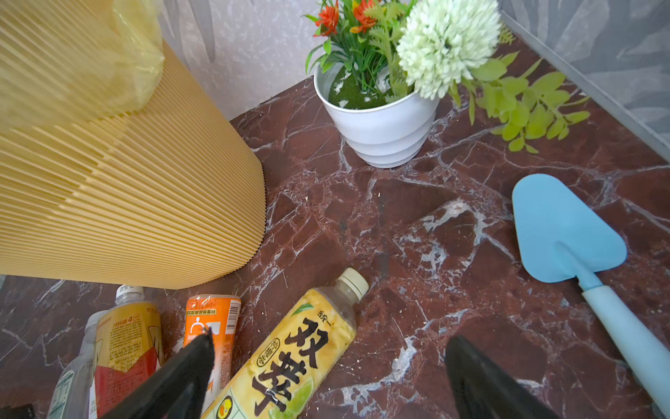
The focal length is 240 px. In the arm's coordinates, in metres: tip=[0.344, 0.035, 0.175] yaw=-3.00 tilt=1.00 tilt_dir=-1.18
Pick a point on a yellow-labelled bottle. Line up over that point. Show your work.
Yellow-labelled bottle: pixel (270, 389)
Where the gripper would land: (384, 344)
Gap right in the image ≈ -0.082 m
Gap up in the image ≈ -0.028 m
Image right, in the arm's axes = (cos(yaw), sin(yaw)) = (cos(-3.00), sin(-3.00)) = (-0.990, -0.141)
Image up, in the arm's axes = (-sin(yaw), cos(yaw)) = (0.141, -0.990)
Move = gap right × image right + gap up × image up = -0.082 × (-0.990, -0.141) + (-0.028) × (0.141, -0.990) = (0.077, 0.039) m
New position = tip + move = (0.344, 0.035) + (0.077, 0.039) = (0.421, 0.074) m
Length of the move = √(0.077² + 0.039²) = 0.086 m
Already lined up (within 0.02 m)? 0.086 ≥ 0.02, so no
